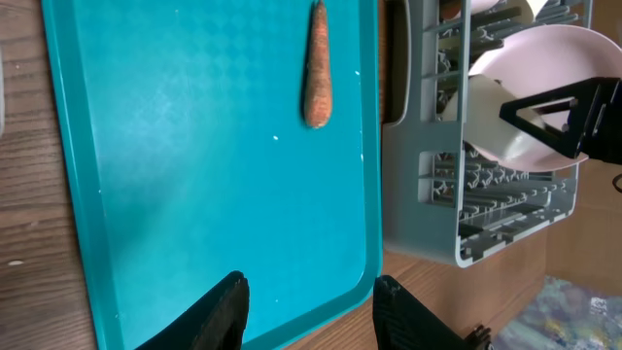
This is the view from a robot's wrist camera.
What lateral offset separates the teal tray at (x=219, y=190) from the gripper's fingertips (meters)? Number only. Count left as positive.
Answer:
+0.081
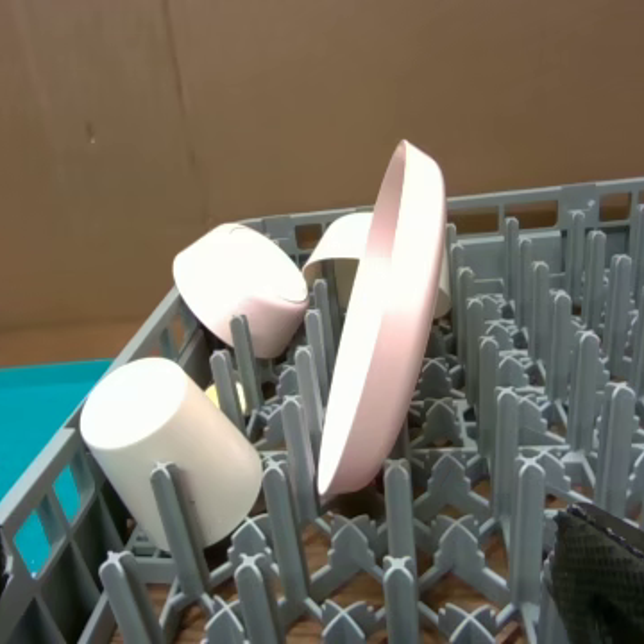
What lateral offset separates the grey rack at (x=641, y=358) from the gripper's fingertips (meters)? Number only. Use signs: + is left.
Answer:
-0.231
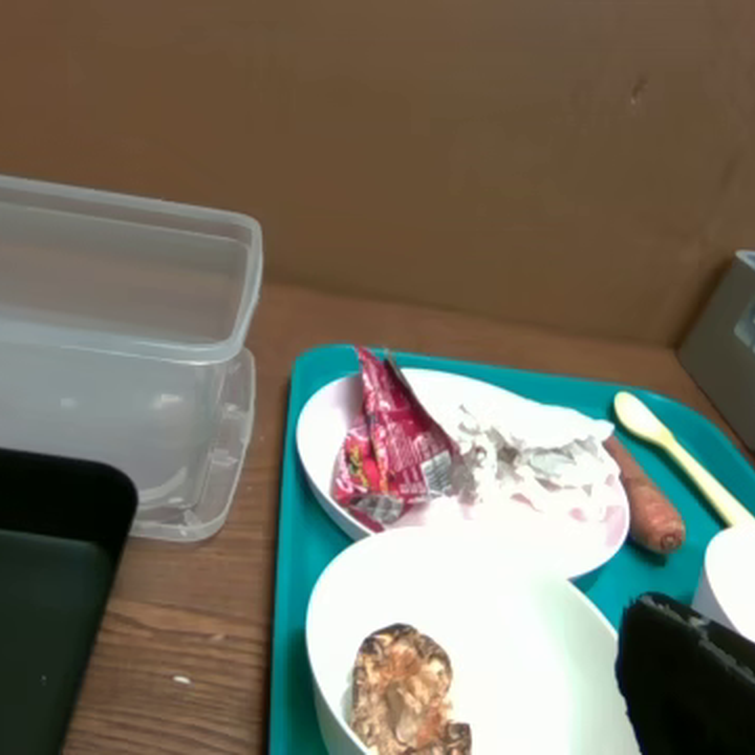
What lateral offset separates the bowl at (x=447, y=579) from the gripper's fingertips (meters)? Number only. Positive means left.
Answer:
-0.063
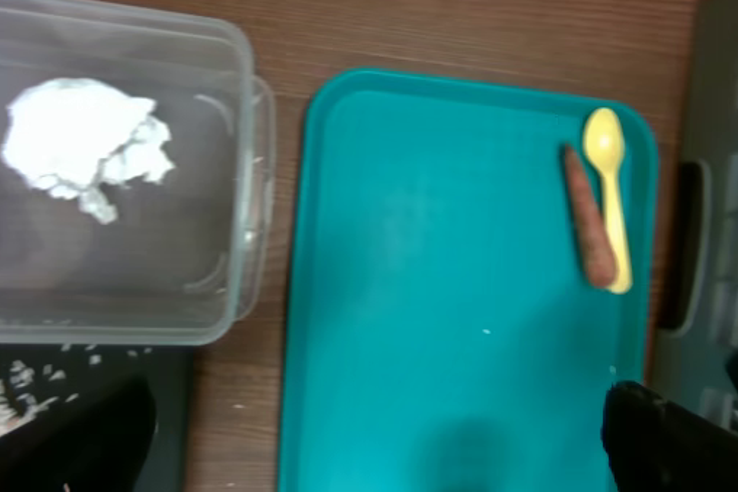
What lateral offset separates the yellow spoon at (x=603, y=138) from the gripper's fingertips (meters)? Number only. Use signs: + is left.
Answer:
-0.190
